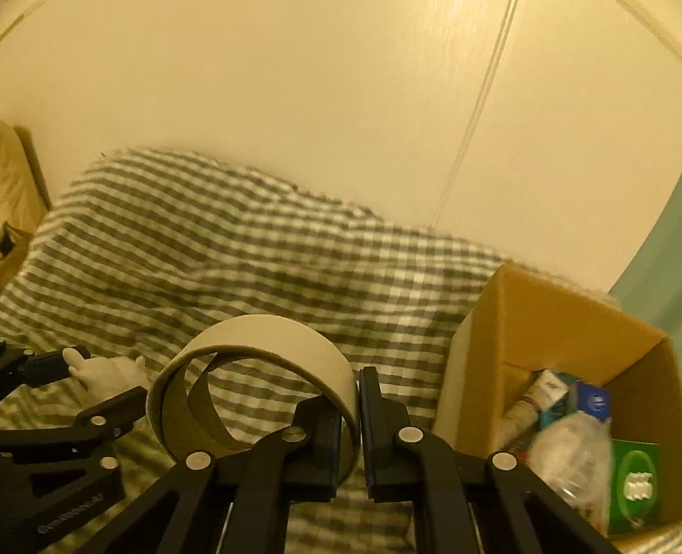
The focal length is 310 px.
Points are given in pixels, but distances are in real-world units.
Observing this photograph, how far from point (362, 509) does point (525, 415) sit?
0.495ft

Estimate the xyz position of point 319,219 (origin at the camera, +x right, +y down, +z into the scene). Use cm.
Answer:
(-2.3, -6.2, 32.6)

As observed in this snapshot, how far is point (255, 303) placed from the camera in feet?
0.94

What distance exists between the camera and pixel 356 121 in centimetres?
30.0

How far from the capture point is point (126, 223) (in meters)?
0.28

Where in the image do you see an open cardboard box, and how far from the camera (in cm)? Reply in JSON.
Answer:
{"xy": [549, 310], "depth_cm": 19.3}

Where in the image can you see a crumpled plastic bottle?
(574, 449)

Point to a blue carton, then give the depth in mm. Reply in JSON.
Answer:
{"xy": [593, 402], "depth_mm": 186}

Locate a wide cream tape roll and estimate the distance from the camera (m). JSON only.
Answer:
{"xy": [271, 355], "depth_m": 0.084}

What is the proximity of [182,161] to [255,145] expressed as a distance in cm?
9.4

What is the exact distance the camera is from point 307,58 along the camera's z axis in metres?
0.26

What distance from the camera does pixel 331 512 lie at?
156 millimetres

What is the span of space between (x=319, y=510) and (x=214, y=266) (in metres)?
0.24

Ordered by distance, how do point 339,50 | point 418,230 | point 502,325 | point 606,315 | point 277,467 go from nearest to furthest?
point 277,467
point 502,325
point 606,315
point 339,50
point 418,230

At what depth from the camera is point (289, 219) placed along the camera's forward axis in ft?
1.06

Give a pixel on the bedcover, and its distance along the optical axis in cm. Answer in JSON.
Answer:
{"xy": [226, 250], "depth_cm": 30.7}

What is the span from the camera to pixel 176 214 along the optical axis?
297 mm

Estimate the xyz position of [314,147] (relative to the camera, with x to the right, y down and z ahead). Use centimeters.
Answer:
(-3.0, -14.9, 32.9)

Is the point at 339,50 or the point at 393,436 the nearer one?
the point at 393,436

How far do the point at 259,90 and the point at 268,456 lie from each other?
351 millimetres

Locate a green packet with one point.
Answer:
(638, 484)

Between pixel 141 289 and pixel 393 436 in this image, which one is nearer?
pixel 393 436

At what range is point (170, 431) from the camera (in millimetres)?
93
